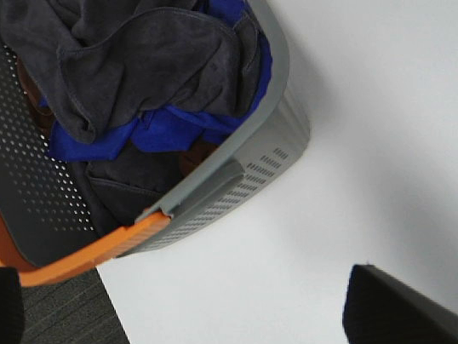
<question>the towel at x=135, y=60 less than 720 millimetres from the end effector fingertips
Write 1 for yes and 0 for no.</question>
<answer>1</answer>
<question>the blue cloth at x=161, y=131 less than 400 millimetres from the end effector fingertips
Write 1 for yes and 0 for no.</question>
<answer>1</answer>
